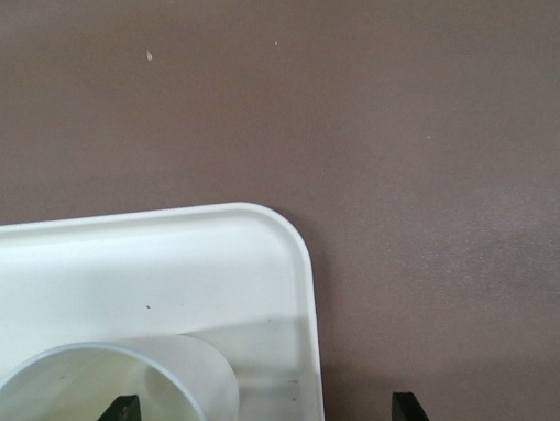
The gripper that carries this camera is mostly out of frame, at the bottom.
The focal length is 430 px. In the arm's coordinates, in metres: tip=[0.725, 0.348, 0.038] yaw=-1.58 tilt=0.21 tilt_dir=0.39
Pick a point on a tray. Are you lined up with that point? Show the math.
Tray: at (219, 273)
Where the gripper would land: (276, 379)
Offset right in the image ≈ -0.025 m
Offset up in the image ≈ 0.050 m
Image right, in the arm's axes = (cos(yaw), sin(yaw)) = (cos(-1.58), sin(-1.58)) = (-0.009, -1.000)
Image up, in the arm's axes = (-sin(yaw), cos(yaw)) = (1.000, -0.009)
Move = offset right * image right + offset up * image up = -0.025 * (-0.009, -1.000) + 0.050 * (1.000, -0.009) = (0.050, 0.025) m
Target = tip + move = (0.725, 0.348) + (0.050, 0.025) = (0.775, 0.373) m
Length of the move = sqrt(0.050^2 + 0.025^2) = 0.056 m
Lined up (within 0.02 m)? 0.056 >= 0.02, so no
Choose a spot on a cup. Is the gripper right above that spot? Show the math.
Cup: at (43, 408)
Where the gripper would land: (276, 379)
Offset right in the image ≈ -0.081 m
Offset up in the image ≈ 0.000 m
Image right, in the arm's axes = (cos(yaw), sin(yaw)) = (cos(-1.58), sin(-1.58)) = (-0.009, -1.000)
Image up, in the arm's axes = (-sin(yaw), cos(yaw)) = (1.000, -0.009)
Move = offset right * image right + offset up * image up = -0.081 * (-0.009, -1.000) + 0.000 * (1.000, -0.009) = (0.001, 0.081) m
Target = tip + move = (0.725, 0.348) + (0.001, 0.081) = (0.726, 0.429) m
Length of the move = sqrt(0.001^2 + 0.081^2) = 0.081 m
Lined up (within 0.02 m)? 0.081 >= 0.02, so no
